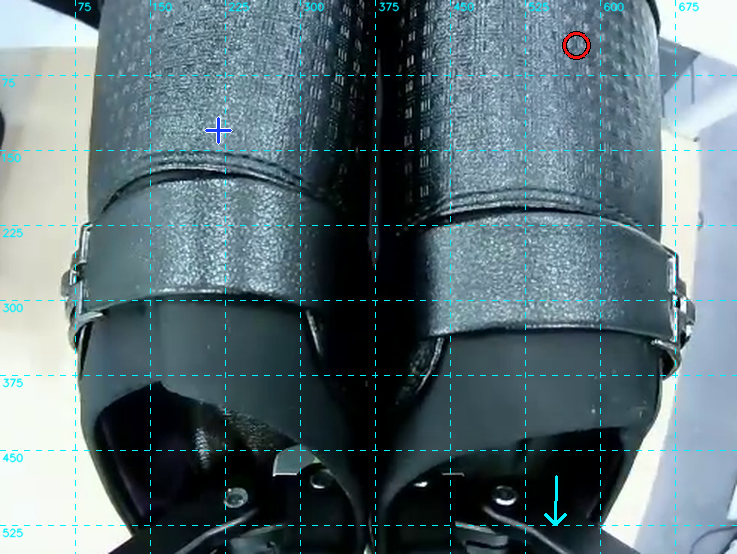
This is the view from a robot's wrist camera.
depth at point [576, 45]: 0.100 m
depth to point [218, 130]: 0.099 m
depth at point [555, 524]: 0.089 m
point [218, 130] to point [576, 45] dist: 0.075 m
